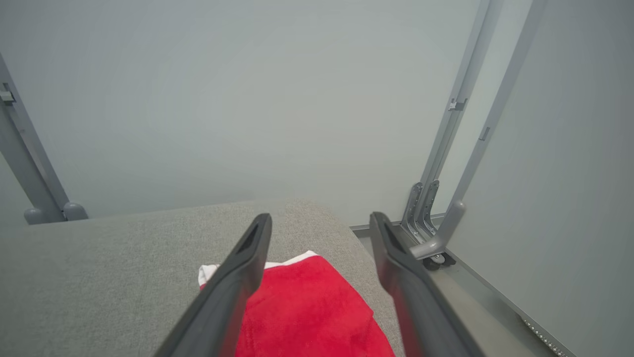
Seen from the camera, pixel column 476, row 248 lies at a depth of 67 centimeters.
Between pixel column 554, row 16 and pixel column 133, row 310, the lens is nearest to pixel column 133, row 310.
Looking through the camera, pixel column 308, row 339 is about 18 centimeters away.
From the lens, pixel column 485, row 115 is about 65 centimeters away.
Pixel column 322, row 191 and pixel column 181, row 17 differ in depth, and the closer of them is pixel column 181, row 17.
